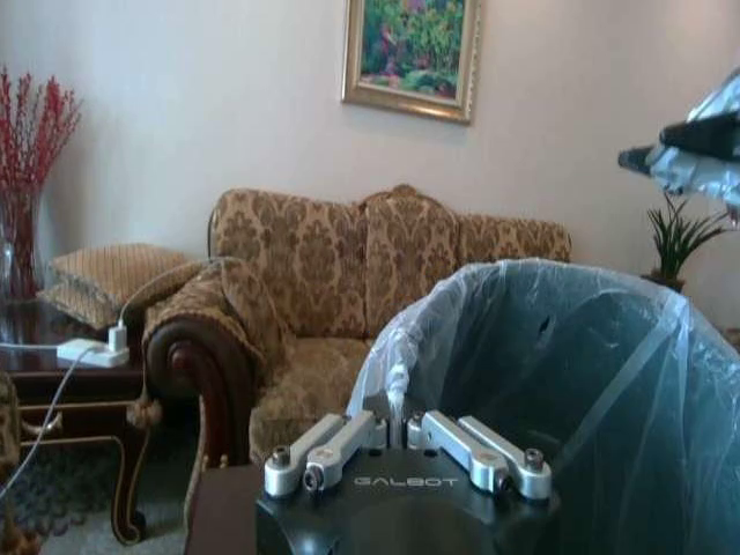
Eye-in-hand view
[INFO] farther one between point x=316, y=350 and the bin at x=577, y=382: Point x=316, y=350
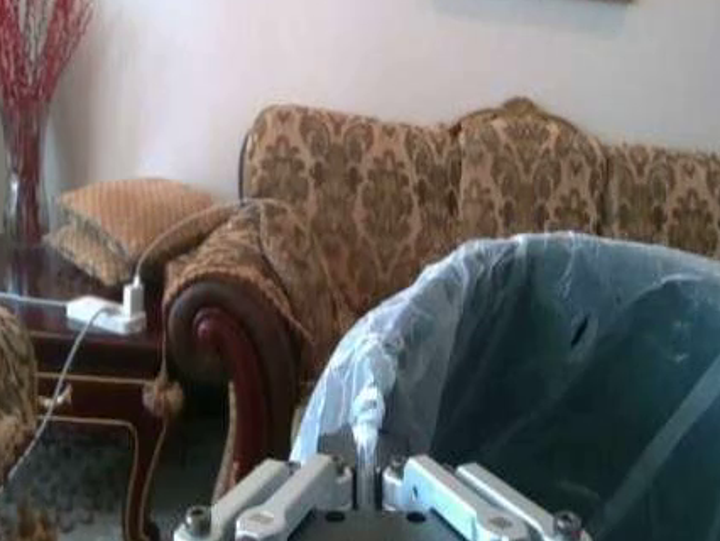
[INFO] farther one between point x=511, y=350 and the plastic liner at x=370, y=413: Point x=511, y=350
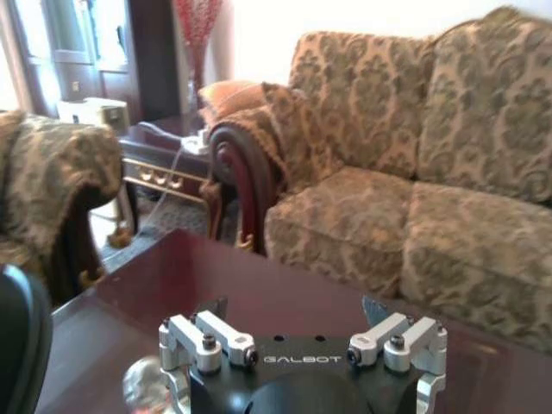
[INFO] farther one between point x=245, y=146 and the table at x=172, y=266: Point x=245, y=146
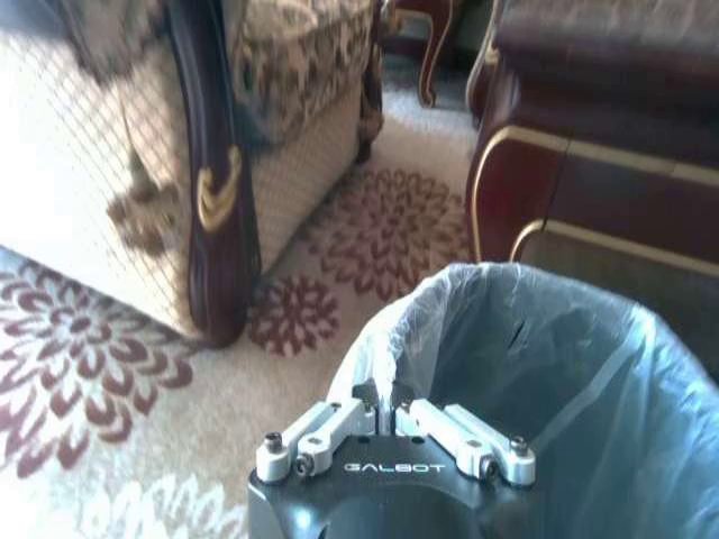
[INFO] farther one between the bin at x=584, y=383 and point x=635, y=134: Point x=635, y=134
